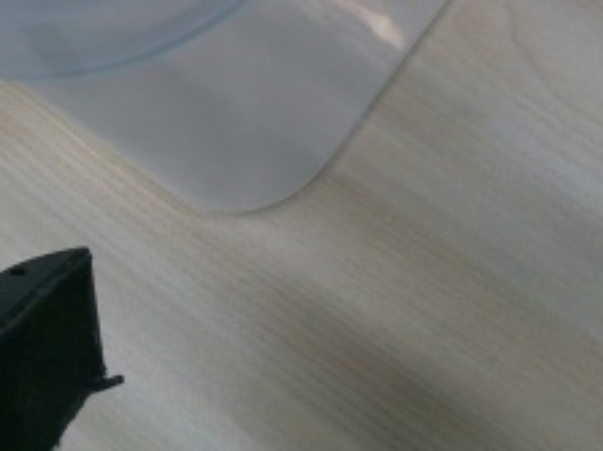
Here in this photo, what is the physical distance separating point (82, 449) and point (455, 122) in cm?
12.9

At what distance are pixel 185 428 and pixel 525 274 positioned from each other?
94 mm

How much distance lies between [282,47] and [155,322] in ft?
0.273

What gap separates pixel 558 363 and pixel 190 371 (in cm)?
9.2

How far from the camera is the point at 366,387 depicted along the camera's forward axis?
145mm

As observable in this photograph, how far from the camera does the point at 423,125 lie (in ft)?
0.513

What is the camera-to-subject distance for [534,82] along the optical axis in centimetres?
15.5

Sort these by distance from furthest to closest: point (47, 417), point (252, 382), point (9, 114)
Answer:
point (9, 114)
point (252, 382)
point (47, 417)

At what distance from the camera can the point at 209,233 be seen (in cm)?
15.8

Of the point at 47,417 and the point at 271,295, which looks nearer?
the point at 47,417

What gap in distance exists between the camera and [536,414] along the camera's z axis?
5.46 inches

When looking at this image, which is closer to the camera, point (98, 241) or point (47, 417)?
point (47, 417)

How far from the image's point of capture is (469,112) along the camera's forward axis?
15.6 cm

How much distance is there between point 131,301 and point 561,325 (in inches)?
4.33

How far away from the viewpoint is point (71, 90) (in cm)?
17.1

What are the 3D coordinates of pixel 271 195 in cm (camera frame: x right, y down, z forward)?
(-0.8, -0.8, 15.8)

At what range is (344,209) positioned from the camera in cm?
15.5

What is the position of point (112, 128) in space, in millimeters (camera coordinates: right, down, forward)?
(-53, -27, 167)

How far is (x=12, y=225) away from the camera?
0.165m

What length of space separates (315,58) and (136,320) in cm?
8.6

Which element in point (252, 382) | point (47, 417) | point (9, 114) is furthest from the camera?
point (9, 114)

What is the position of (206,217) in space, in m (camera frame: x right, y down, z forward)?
(-0.025, -0.002, 0.159)

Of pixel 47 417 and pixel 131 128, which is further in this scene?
pixel 131 128
